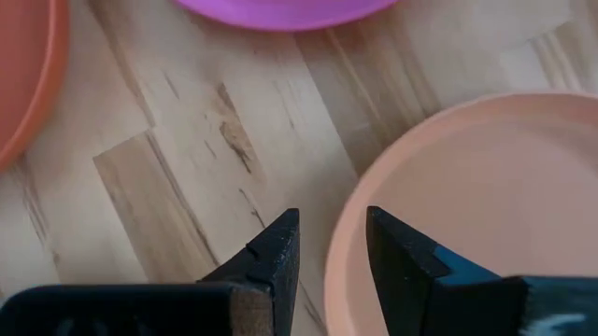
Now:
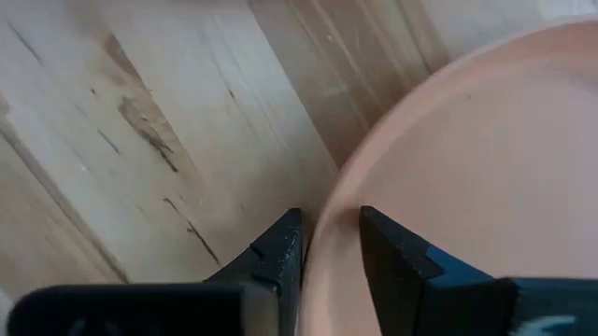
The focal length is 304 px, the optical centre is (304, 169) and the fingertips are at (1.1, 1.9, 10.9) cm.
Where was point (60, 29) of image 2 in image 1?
[192, 77]
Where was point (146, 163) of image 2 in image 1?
[231, 165]
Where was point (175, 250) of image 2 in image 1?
[241, 226]
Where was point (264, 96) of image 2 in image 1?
[313, 127]
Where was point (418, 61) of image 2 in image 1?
[418, 109]
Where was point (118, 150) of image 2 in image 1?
[215, 156]
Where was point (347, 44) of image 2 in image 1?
[370, 96]
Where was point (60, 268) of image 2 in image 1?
[166, 230]
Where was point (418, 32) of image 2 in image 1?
[419, 90]
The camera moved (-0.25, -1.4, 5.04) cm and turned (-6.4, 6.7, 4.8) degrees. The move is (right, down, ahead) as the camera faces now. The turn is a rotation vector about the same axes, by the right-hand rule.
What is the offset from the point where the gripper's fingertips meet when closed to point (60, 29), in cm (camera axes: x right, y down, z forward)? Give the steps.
Same point in image 1: (192, 77)
Lens distortion: small
With the camera's turn undone = (192, 77) rotated by (6.4, -6.7, -4.8) degrees = (134, 45)
Parallax in x = 134 - 60 = 74 px
Pixels from centre = 134 - 304 = -170 px
Depth = (focal length * move right - pixels from centre * move ahead) / parallax = (304 * (-0.25) - (-170) * 5.04) / 74 = (-76 - (-856.8)) / 74 = 780.8 / 74 = 10.6 cm
Right of the camera = (x - centre x) * depth / focal length = (60 - 304) * 10.6 / 304 = -8.5 cm
Down from the camera = (y - centre y) * depth / focal length = (29 - 169) * 10.6 / 304 = -4.9 cm
Offset = (right, down, depth) - fingertips = (-8.5, -4.9, 10.6) - (1.1, 1.9, 10.9) = (-9.6, -6.8, -0.3) cm
Would the fingertips close on that exact spot? no
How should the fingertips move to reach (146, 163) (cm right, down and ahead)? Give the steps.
Same point in image 1: (231, 165)
Lens distortion: small
With the camera's turn undone = (231, 165) rotated by (6.4, -6.7, -4.8) degrees = (190, 138)
Parallax in x = 190 - 146 = 44 px
Pixels from centre = 190 - 304 = -114 px
Depth = (focal length * move right - pixels from centre * move ahead) / parallax = (304 * (-0.25) - (-114) * 5.04) / 44 = (-76 - (-574.56)) / 44 = 498.56 / 44 = 11.3 cm
Right of the camera = (x - centre x) * depth / focal length = (146 - 304) * 11.3 / 304 = -5.9 cm
Down from the camera = (y - centre y) * depth / focal length = (163 - 169) * 11.3 / 304 = -0.2 cm
Offset = (right, down, depth) - fingertips = (-5.9, -0.2, 11.3) - (1.1, 1.9, 10.9) = (-7.0, -2.1, 0.4) cm
Would the fingertips close on that exact spot? no
